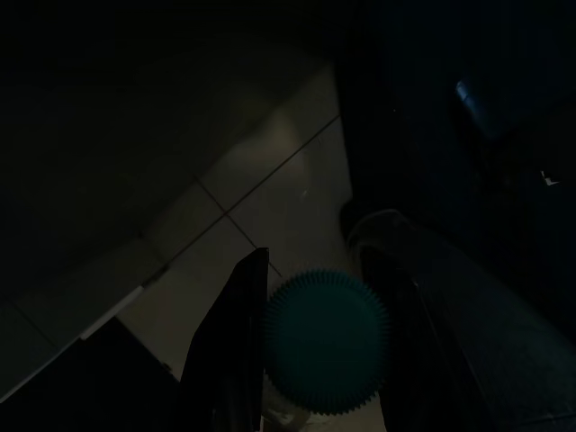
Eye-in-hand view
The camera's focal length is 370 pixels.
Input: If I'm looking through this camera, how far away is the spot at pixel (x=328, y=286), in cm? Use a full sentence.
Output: The spot at pixel (x=328, y=286) has a depth from the camera of 7.8 centimetres.
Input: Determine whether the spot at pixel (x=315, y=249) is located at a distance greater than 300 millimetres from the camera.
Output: yes
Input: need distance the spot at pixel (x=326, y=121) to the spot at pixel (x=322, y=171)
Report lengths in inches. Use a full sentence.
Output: Measured point to point, the spot at pixel (x=326, y=121) and the spot at pixel (x=322, y=171) are 3.3 inches apart.
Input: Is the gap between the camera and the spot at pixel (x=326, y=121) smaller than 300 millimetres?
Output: no
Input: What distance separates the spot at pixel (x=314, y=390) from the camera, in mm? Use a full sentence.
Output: The spot at pixel (x=314, y=390) lies at roughly 83 millimetres from the camera.
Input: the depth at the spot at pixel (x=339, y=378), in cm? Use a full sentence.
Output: Relative to the camera, the spot at pixel (x=339, y=378) sits at a depth of 8.2 centimetres.
